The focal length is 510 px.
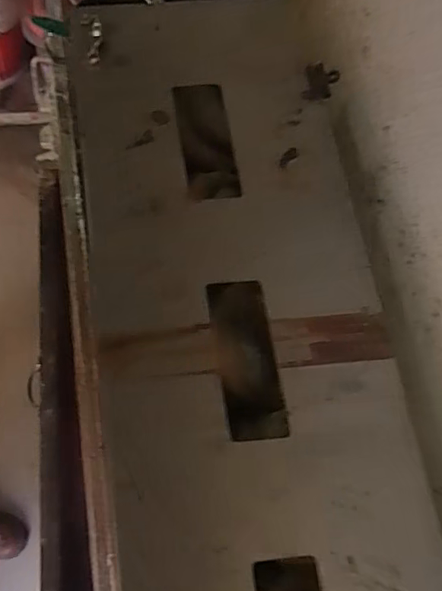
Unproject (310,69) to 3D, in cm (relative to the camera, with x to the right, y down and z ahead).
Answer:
(9.7, -26.6, 64.3)

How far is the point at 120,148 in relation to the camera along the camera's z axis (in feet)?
1.80

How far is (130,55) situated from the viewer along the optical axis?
1.954 feet

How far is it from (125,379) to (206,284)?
123 millimetres

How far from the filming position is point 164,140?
559mm

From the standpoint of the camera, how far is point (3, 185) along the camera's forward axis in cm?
142.4

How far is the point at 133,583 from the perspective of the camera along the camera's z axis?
0.41m

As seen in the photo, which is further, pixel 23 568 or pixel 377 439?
pixel 23 568

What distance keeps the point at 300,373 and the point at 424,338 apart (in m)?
0.22

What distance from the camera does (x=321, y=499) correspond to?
0.46 meters

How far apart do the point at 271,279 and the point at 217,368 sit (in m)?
0.11

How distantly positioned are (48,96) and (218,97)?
0.40 metres

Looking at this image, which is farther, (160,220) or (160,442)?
(160,220)

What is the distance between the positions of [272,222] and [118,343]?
21.0 centimetres

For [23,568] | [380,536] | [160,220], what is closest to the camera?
[380,536]

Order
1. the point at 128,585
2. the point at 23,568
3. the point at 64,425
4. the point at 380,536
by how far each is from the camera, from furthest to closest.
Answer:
the point at 23,568, the point at 64,425, the point at 380,536, the point at 128,585

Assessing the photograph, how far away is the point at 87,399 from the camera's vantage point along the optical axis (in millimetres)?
655

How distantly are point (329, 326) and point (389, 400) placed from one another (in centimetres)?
8.6

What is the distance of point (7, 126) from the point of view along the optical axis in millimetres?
1338

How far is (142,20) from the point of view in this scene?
61.1 cm

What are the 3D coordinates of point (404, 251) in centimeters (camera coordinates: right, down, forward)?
(21.2, -5.1, 67.8)

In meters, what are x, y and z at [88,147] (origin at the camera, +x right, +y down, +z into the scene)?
(-0.149, -0.163, 0.548)

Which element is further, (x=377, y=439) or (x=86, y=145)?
(x=86, y=145)
